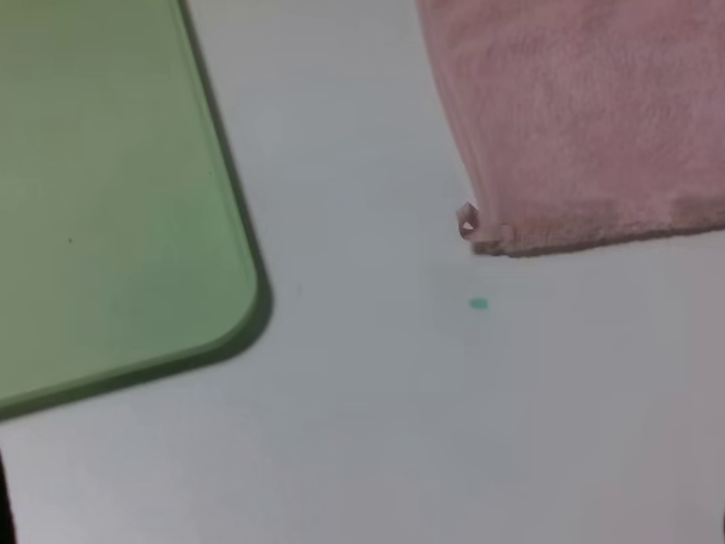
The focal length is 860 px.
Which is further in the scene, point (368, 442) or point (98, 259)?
point (98, 259)

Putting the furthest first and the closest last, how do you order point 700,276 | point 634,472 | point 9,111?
point 9,111 > point 700,276 > point 634,472

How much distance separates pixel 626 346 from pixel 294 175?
0.622ft

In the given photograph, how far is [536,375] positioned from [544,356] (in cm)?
1.1

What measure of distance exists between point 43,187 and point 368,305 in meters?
0.189

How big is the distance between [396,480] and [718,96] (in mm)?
279

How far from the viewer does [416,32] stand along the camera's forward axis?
1.717 ft

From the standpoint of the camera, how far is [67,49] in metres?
0.516

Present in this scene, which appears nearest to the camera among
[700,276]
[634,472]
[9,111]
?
[634,472]

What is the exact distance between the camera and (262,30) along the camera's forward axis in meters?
0.527

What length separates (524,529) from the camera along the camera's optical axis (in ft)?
1.193

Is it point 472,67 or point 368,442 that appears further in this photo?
point 472,67

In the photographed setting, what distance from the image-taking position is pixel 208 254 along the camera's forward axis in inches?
17.18

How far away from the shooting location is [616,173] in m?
0.461

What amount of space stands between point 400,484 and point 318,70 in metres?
0.252

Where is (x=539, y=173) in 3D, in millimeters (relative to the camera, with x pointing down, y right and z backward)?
(-52, 92, -460)

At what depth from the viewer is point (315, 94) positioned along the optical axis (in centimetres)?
49.8

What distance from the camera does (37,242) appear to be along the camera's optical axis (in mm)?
442

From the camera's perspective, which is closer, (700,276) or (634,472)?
(634,472)

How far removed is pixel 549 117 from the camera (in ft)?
1.573

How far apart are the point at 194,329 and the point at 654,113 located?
27.2 centimetres

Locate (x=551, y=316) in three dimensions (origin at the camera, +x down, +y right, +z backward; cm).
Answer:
(2.1, 9.0, -41.7)

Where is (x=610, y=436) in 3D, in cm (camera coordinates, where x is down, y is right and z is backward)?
(7.2, 10.8, -38.5)
